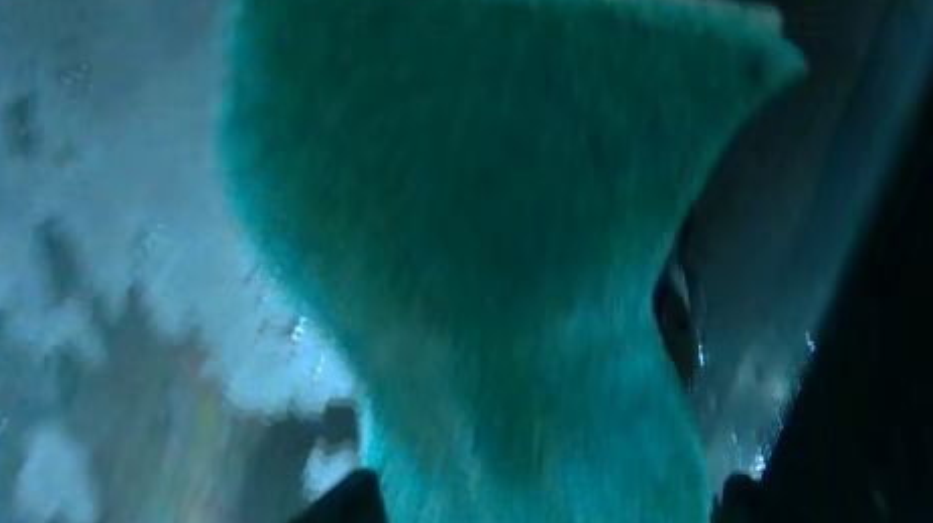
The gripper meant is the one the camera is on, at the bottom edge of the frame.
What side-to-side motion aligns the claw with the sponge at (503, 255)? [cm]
Left by 0.5 cm.

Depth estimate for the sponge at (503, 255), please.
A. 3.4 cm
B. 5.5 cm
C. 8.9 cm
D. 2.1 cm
C

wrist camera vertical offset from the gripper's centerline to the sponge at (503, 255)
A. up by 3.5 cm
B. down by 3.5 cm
A

